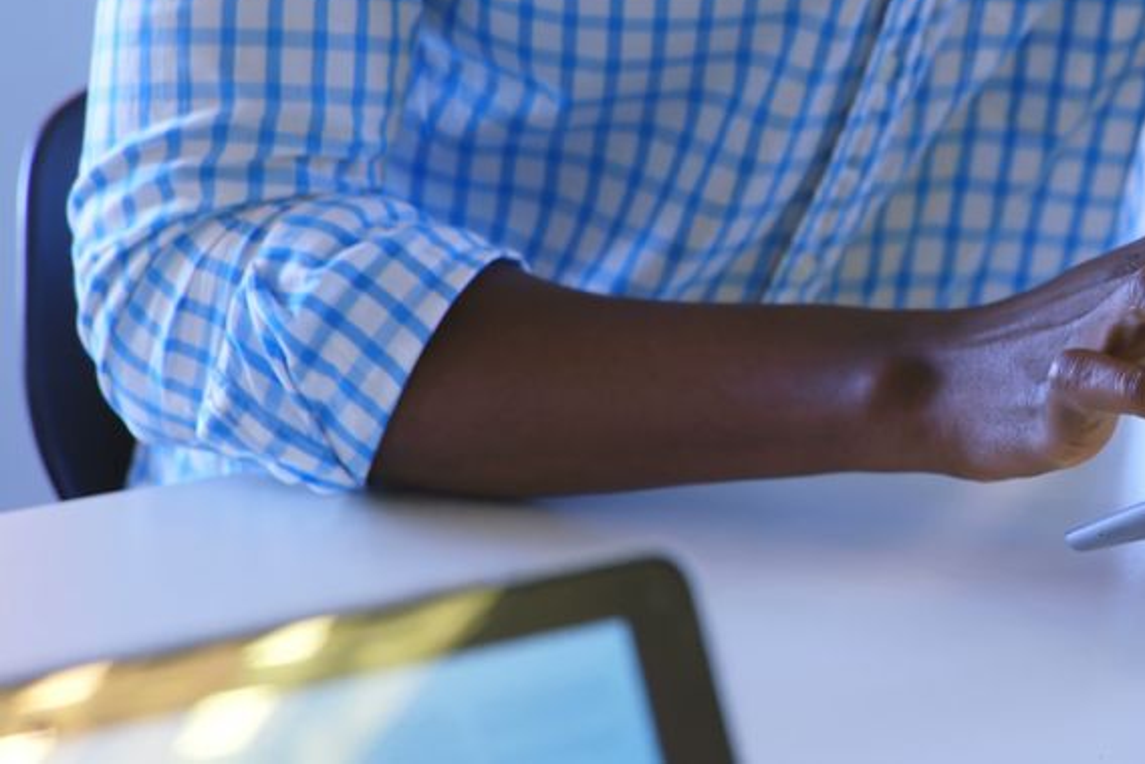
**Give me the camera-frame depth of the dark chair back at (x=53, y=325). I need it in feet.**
Looks like 4.3 feet.

